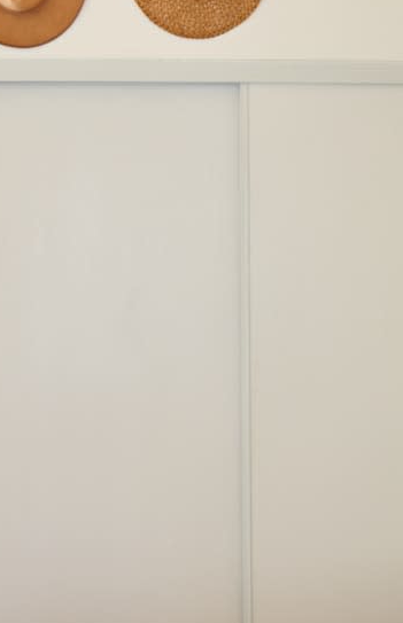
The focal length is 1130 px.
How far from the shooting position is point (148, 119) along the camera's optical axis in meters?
3.28

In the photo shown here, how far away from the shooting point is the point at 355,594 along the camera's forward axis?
3.34 meters

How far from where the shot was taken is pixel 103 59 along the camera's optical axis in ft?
10.6

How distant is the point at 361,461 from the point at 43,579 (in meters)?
0.97

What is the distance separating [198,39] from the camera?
3.22 metres

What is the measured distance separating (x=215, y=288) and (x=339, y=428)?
54 cm

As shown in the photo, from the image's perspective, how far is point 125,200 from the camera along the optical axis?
3.31m

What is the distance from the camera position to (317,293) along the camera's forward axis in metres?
3.28

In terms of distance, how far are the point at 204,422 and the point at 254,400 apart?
0.53 ft

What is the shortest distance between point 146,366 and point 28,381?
0.34 m

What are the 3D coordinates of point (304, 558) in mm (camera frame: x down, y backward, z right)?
(699, -3332, 298)

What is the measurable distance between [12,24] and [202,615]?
179 cm

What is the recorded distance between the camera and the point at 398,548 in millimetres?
3337

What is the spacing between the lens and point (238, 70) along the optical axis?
10.6ft

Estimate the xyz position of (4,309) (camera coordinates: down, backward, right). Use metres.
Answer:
(-0.01, -3.33, -0.57)

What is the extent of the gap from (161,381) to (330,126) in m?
0.89

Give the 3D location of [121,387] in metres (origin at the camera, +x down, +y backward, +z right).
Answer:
(0.21, -3.34, -0.23)

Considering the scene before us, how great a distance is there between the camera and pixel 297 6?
10.6ft
